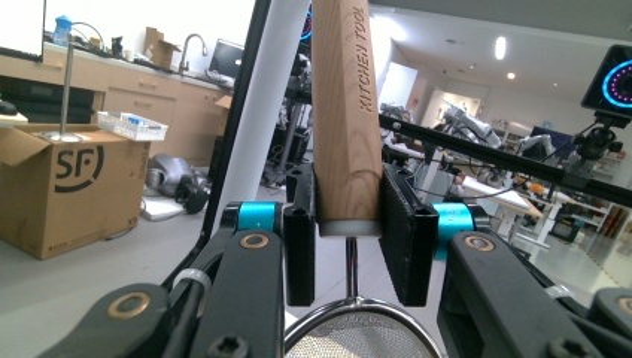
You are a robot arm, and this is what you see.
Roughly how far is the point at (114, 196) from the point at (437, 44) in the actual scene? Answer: They're about 5038 millimeters apart.
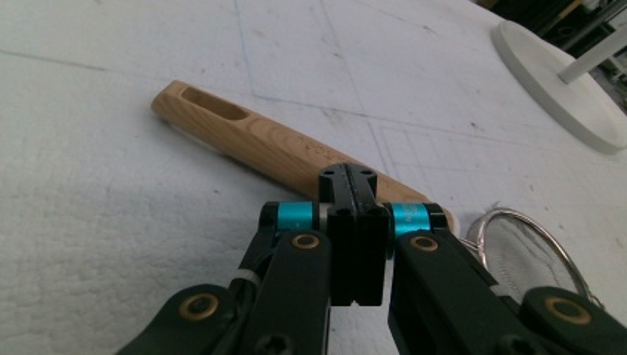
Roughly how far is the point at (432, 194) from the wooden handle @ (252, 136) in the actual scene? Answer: They're about 103 millimeters apart.
